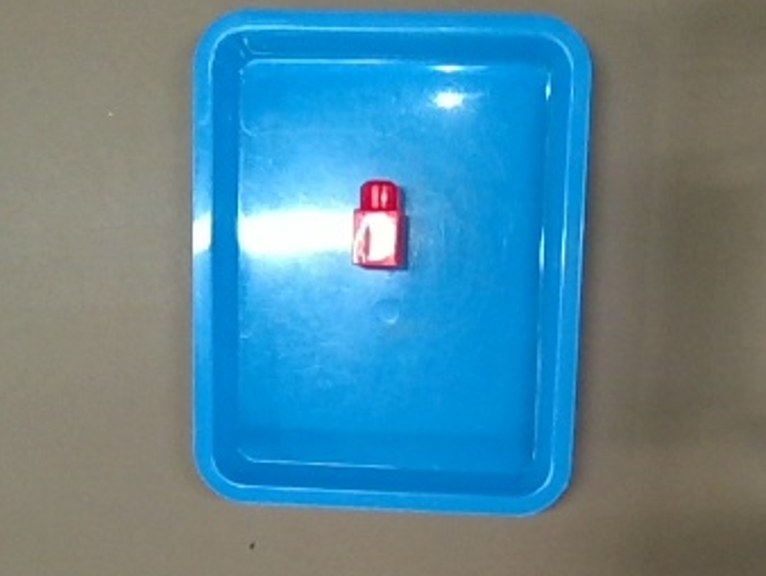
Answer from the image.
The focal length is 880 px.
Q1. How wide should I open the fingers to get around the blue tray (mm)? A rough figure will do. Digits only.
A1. 262

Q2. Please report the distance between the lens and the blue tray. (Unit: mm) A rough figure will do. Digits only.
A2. 633

